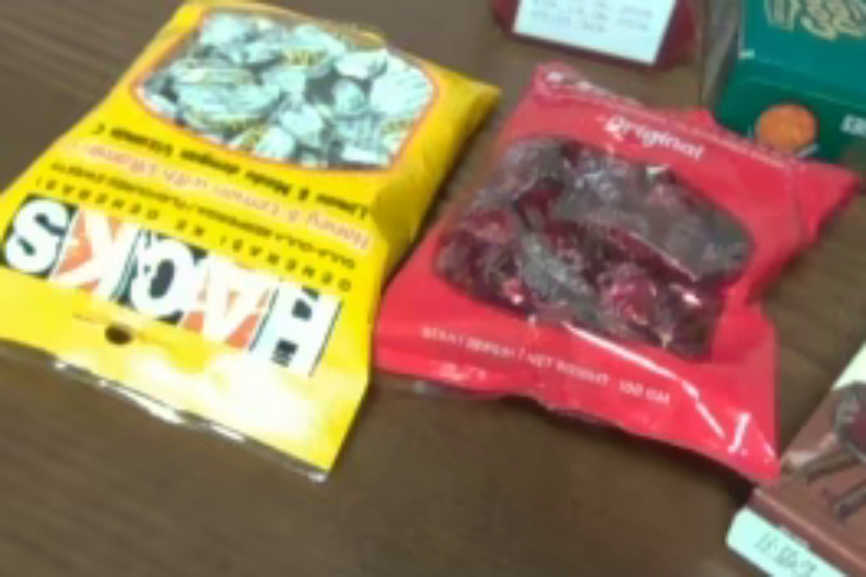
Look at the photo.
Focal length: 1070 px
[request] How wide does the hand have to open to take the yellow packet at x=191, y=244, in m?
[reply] 0.099 m.
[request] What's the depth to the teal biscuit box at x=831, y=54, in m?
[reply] 0.351 m.
